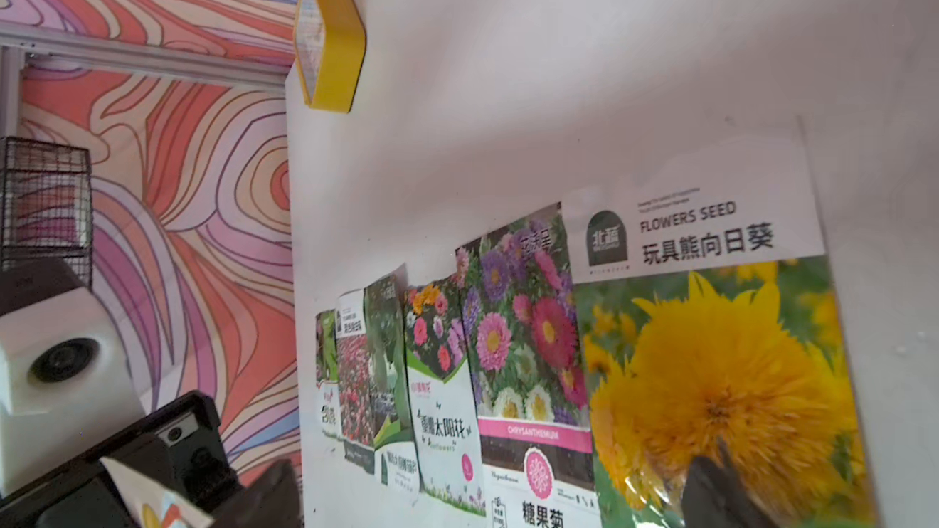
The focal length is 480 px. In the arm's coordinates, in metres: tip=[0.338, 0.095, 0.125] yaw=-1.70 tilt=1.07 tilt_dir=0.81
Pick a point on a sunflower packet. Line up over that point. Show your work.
Sunflower packet: at (700, 270)
Where the gripper would land: (783, 392)
Offset right in the image ≈ -0.028 m
Offset up in the image ≈ 0.037 m
Image right, in the arm's axes = (cos(yaw), sin(yaw)) = (cos(-1.70), sin(-1.70)) = (-0.129, -0.992)
Image up, in the arm's axes = (-sin(yaw), cos(yaw)) = (0.992, -0.129)
Move = offset right × image right + offset up × image up = -0.028 × (-0.129, -0.992) + 0.037 × (0.992, -0.129) = (0.040, 0.023) m
Goal = tip + move = (0.338, 0.095) + (0.040, 0.023) = (0.378, 0.118) m
Length of the move = √(0.040² + 0.023²) = 0.046 m
Already lined up (within 0.02 m)? 0.046 ≥ 0.02, so no
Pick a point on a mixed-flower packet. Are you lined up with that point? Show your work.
Mixed-flower packet: at (434, 331)
Where the gripper would land: (783, 392)
Offset right in the image ≈ -0.253 m
Offset up in the image ≈ -0.015 m (as if seen from straight overhead; perspective puts the point's pixel above the landing spot)
Image right, in the arm's axes = (cos(yaw), sin(yaw)) = (cos(-1.70), sin(-1.70)) = (-0.129, -0.992)
Image up, in the arm's axes = (-sin(yaw), cos(yaw)) = (0.992, -0.129)
Move = offset right × image right + offset up × image up = -0.253 × (-0.129, -0.992) + (-0.015) × (0.992, -0.129) = (0.018, 0.253) m
Goal = tip + move = (0.338, 0.095) + (0.018, 0.253) = (0.356, 0.348) m
Length of the move = √(0.018² + 0.253²) = 0.254 m
Lined up (within 0.02 m)? 0.254 ≥ 0.02, so no
